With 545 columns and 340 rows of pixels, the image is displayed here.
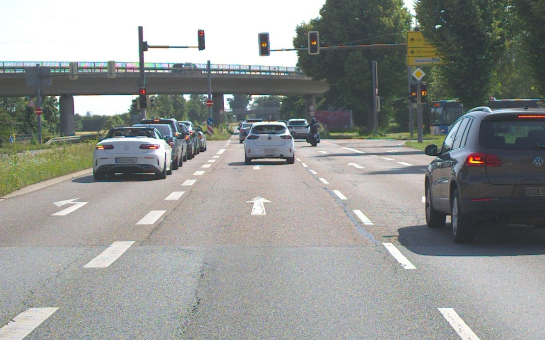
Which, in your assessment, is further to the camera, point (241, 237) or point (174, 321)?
point (241, 237)

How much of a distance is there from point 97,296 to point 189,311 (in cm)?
127

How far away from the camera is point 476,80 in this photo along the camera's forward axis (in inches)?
2560

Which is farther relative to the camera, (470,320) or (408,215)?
(408,215)

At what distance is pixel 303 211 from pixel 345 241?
5.23 metres

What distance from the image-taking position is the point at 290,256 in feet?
50.6

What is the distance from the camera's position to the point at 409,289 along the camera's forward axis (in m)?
12.4

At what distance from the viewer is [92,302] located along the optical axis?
37.7 feet

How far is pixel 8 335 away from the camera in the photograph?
31.8 ft

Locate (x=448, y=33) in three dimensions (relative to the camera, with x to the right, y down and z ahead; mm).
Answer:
(8300, -6427, 64001)

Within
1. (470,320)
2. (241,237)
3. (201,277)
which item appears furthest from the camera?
(241,237)

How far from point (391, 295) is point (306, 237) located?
5916mm

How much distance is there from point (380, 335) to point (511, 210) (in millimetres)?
5781

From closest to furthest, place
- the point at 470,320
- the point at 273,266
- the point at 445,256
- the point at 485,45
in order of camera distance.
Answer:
the point at 470,320 < the point at 273,266 < the point at 445,256 < the point at 485,45

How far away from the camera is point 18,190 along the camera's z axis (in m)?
27.7

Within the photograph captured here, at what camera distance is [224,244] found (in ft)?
55.3

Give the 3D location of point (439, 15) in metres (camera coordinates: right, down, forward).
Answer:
(7.91, -7.26, 64.14)

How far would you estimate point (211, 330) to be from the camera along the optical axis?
997 centimetres

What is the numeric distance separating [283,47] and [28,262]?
6467cm

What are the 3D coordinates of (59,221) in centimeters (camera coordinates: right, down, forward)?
(-326, 78, 2088)

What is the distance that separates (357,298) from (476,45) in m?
53.9

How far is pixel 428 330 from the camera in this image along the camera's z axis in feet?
32.7

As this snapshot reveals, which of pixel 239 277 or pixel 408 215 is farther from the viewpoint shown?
pixel 408 215
